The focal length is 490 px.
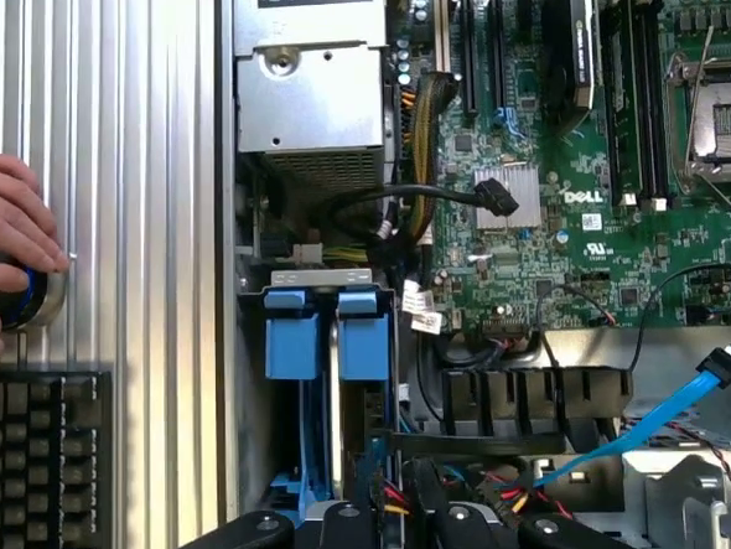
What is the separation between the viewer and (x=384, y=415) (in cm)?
21.3

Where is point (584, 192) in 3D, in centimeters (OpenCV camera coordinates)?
(15.6, -5.8, 35.3)

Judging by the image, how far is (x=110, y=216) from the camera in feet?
1.277

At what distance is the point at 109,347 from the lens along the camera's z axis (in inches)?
14.91

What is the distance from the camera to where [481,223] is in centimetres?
34.5

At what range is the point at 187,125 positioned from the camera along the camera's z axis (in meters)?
0.394

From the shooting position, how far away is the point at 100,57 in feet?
1.320

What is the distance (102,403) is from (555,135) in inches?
14.82

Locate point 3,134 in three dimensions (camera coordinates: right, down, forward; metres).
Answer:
(-0.302, -0.117, 0.398)

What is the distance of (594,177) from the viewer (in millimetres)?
354

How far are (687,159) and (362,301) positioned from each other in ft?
0.913

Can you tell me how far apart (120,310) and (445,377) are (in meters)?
0.263

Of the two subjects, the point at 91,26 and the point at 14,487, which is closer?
the point at 14,487

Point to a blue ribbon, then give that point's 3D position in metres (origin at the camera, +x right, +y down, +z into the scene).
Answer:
(652,419), at (0.131, 0.067, 0.223)

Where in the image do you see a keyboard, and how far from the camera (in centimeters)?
(32, 470), 33.2 centimeters

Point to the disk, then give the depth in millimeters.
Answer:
(293, 347), 212 millimeters

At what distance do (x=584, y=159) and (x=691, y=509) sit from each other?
235 mm

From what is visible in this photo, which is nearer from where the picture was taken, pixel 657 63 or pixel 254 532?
pixel 254 532

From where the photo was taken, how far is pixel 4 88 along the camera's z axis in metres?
0.402

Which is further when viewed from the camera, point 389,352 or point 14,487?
point 14,487
